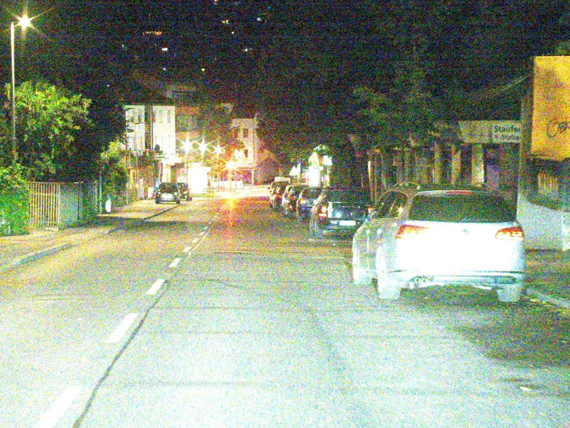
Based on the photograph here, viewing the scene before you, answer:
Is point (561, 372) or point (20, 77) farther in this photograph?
point (20, 77)

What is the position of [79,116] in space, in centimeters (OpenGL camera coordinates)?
(-642, 302, -4841)

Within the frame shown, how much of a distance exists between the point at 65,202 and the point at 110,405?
3843 cm

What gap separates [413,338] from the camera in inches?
587

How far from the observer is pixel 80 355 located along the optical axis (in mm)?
13442

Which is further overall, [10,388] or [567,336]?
[567,336]

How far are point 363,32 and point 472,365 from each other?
121 feet

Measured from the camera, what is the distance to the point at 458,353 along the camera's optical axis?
13635mm

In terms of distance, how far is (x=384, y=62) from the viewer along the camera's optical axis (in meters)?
51.4

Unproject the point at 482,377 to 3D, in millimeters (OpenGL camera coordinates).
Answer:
(1528, -1249, -12004)

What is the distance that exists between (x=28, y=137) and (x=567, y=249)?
24.1 m

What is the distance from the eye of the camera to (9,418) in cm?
993

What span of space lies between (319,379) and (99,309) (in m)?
6.78

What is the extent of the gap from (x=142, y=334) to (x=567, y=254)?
14.2 m

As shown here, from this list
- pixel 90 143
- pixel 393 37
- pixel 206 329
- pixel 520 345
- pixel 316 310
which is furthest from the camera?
pixel 90 143

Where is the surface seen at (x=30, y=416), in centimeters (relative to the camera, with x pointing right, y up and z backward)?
(-164, -129, -994)

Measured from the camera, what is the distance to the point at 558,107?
105ft

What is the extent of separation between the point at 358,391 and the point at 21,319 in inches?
264

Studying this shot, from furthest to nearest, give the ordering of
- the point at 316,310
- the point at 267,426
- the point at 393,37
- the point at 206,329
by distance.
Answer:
1. the point at 393,37
2. the point at 316,310
3. the point at 206,329
4. the point at 267,426

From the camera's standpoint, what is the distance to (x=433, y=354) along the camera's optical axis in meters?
13.6

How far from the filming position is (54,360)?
1292 centimetres

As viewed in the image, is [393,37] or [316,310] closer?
[316,310]

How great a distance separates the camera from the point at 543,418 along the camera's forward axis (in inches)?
397
